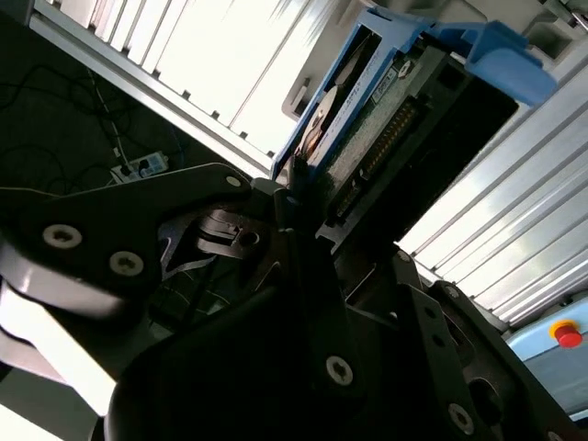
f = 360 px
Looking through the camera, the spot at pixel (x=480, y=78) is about 0.096 meters away.
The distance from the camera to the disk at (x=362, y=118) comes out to 0.134 meters.
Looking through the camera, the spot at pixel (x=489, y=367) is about 0.100 meters away.
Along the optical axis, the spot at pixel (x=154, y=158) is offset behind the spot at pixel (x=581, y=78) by 0.982 meters.
